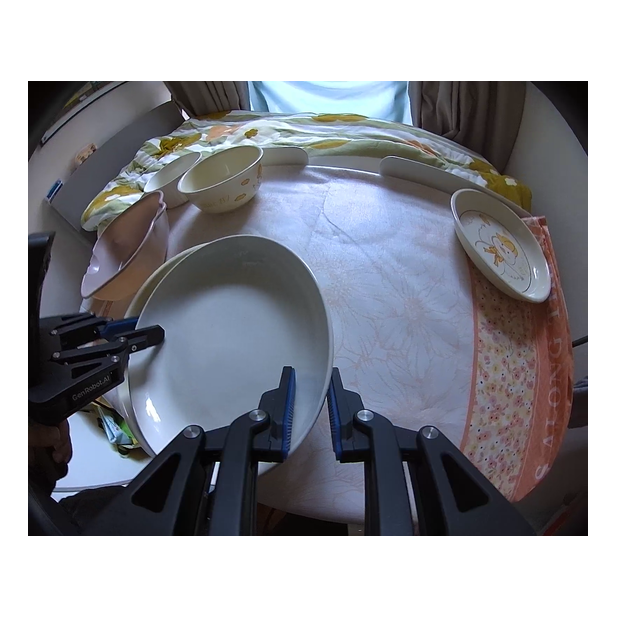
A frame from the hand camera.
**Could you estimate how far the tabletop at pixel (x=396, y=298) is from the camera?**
176mm

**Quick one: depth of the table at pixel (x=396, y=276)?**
183mm

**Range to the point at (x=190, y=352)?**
155mm

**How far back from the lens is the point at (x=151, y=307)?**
156mm

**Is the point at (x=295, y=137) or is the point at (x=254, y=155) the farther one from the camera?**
the point at (x=295, y=137)

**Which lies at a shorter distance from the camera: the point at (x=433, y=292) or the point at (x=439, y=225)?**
the point at (x=433, y=292)

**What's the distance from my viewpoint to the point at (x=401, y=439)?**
66mm

